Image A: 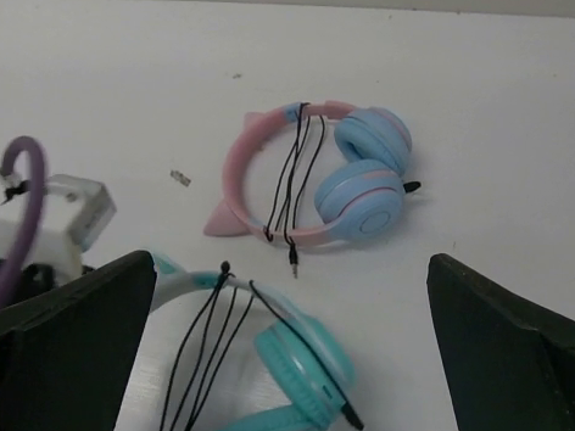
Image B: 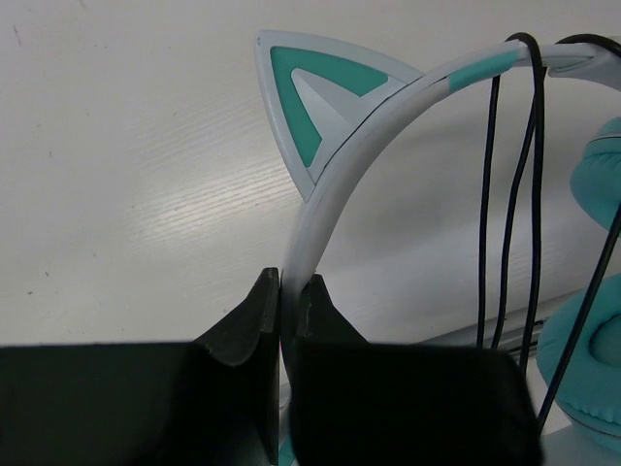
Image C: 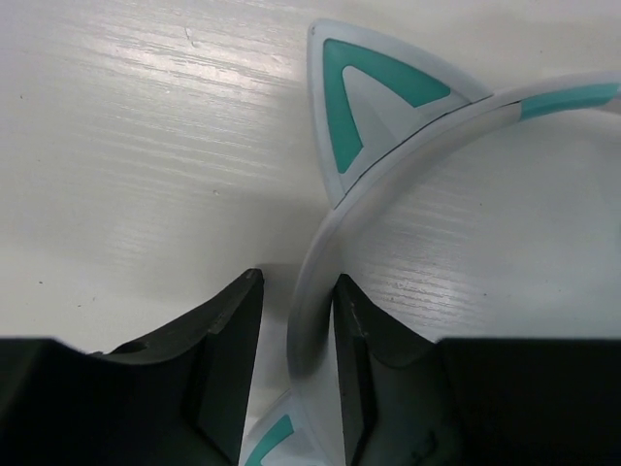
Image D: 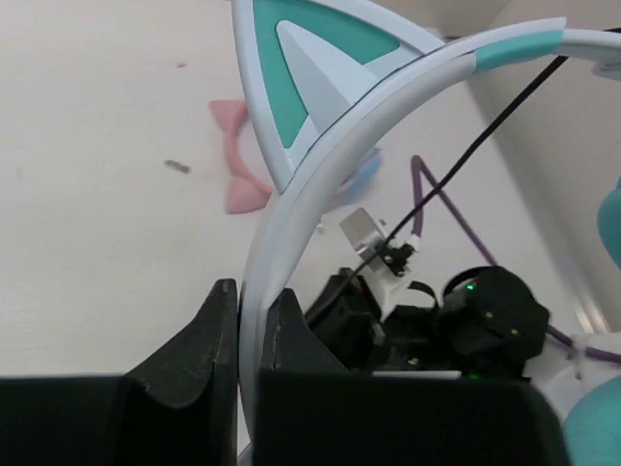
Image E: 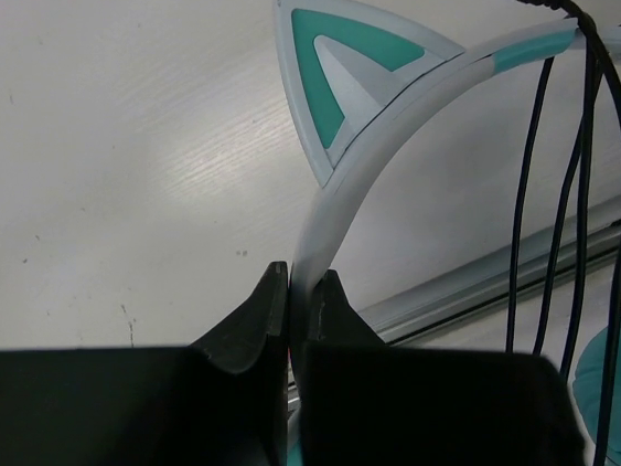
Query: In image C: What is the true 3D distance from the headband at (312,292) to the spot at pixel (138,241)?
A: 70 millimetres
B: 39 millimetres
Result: A: 70 millimetres
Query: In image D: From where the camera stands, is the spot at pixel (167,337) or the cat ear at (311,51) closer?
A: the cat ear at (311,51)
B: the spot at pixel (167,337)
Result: A: the cat ear at (311,51)
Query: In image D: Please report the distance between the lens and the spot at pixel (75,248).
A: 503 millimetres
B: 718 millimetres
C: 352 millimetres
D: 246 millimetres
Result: A: 503 millimetres
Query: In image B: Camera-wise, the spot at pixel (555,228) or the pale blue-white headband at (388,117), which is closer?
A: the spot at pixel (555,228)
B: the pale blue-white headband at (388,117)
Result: B: the pale blue-white headband at (388,117)
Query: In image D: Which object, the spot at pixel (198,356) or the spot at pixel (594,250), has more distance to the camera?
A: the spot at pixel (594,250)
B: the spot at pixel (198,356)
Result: A: the spot at pixel (594,250)
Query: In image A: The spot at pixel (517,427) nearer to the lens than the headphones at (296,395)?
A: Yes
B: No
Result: A: Yes
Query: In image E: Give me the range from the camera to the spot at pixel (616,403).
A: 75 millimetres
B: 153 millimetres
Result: B: 153 millimetres
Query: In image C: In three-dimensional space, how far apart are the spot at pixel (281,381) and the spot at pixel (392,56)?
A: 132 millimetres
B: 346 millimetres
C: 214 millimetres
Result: A: 132 millimetres
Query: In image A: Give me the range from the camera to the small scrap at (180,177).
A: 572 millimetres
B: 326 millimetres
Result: A: 572 millimetres
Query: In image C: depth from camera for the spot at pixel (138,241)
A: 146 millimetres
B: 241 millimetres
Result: A: 146 millimetres
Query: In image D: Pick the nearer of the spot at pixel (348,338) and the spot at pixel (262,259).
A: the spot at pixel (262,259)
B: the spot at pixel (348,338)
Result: A: the spot at pixel (262,259)
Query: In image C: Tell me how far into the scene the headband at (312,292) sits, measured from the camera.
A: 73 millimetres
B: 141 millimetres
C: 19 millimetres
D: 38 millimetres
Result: B: 141 millimetres
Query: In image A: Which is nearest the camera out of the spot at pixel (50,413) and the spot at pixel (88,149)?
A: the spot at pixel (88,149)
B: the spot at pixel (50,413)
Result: B: the spot at pixel (50,413)
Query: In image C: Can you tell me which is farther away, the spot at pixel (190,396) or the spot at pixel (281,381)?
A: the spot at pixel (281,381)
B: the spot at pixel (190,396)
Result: A: the spot at pixel (281,381)
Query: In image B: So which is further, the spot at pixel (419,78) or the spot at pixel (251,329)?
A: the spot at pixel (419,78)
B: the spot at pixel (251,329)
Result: A: the spot at pixel (419,78)
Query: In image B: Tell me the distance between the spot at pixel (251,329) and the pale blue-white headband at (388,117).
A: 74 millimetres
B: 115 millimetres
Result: A: 74 millimetres
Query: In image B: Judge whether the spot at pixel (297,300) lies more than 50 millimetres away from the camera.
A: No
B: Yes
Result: B: Yes
